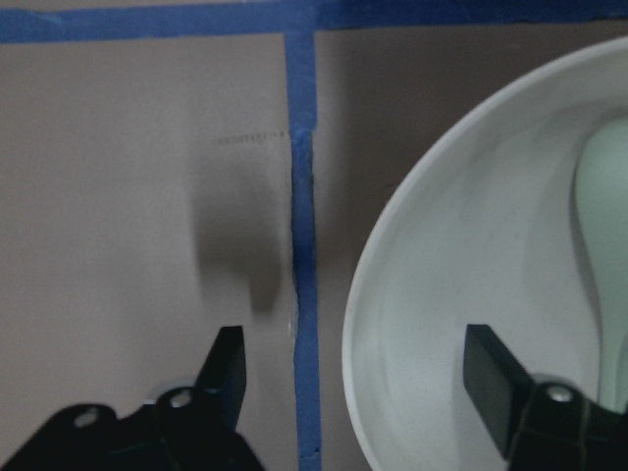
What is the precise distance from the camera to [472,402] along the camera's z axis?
0.103 metres

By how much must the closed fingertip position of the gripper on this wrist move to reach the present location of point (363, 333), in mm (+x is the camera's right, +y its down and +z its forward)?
(3, -4, 1)

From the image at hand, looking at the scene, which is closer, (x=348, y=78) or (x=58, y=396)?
(x=348, y=78)

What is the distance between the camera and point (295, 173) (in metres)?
0.164

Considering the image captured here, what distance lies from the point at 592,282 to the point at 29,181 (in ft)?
0.701

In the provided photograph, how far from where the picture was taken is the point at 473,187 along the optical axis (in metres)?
0.164

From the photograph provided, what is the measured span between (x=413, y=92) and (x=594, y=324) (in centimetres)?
11.8

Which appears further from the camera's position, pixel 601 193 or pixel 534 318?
pixel 534 318

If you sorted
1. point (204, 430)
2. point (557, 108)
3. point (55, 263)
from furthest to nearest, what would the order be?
point (55, 263)
point (557, 108)
point (204, 430)

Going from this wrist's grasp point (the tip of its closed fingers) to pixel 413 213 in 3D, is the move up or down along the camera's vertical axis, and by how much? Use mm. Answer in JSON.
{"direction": "up", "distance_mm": 45}

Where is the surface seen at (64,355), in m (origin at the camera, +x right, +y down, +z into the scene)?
(-0.104, 0.049, 0.184)

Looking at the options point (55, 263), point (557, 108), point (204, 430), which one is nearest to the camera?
point (204, 430)

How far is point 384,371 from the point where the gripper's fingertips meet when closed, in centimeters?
2.3

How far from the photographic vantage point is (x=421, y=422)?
181 mm

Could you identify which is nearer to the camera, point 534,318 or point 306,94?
point 306,94

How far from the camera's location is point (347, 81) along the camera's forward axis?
0.514ft

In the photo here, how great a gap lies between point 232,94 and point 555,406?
131 millimetres

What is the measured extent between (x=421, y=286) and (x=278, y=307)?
56 mm

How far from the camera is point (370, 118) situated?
16.0cm

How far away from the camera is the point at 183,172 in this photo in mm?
164

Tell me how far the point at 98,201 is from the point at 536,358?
18.1 centimetres

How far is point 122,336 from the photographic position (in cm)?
18.2

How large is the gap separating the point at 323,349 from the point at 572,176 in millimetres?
114

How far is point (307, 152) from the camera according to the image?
0.533ft

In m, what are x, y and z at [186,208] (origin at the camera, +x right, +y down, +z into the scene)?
(-0.049, -0.009, 0.168)

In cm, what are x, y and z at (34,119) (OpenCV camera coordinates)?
(-9.9, -3.9, 15.8)

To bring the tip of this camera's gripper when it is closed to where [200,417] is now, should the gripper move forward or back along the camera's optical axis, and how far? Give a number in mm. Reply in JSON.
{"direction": "back", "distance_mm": 57}
